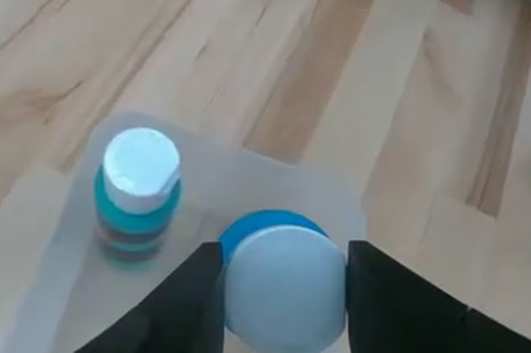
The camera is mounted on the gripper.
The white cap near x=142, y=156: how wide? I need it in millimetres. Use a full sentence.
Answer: The real-world width of the white cap near x=142, y=156 is close to 26 millimetres.
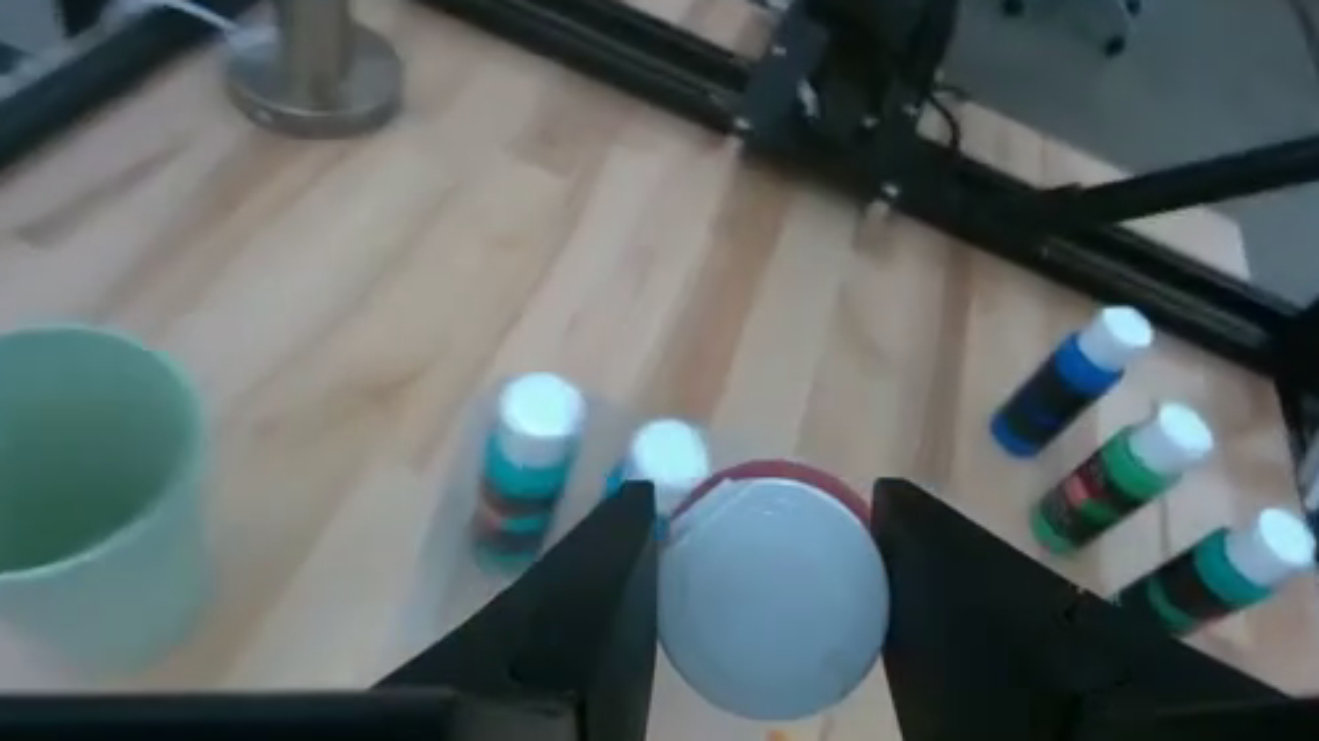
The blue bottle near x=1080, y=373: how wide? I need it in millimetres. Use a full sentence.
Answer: The real-world width of the blue bottle near x=1080, y=373 is close to 32 millimetres.
